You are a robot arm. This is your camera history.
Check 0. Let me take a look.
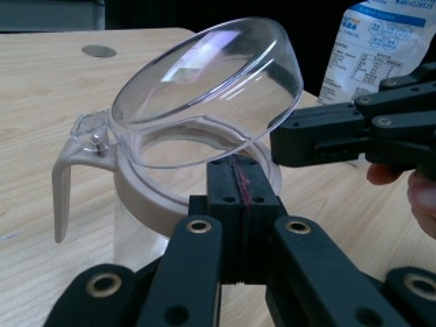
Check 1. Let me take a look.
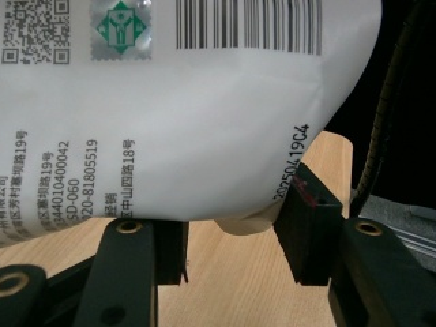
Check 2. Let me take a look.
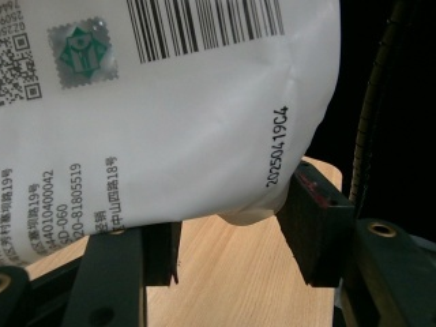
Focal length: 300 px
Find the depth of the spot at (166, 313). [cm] roughly 19.4 cm
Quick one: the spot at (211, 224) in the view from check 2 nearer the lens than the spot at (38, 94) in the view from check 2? no
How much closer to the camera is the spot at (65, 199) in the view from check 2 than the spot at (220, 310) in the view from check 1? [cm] 10.9 cm
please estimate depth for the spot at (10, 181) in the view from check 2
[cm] roughly 7.4 cm
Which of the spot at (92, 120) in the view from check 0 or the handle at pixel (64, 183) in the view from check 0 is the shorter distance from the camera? the spot at (92, 120) in the view from check 0
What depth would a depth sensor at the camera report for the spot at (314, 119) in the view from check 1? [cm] roughly 6.8 cm
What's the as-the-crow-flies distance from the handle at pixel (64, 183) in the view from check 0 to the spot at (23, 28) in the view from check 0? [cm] roughly 161.5 cm
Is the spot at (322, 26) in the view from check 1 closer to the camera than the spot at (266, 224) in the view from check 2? yes
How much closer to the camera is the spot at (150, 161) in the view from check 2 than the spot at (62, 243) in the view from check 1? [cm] 14.2 cm
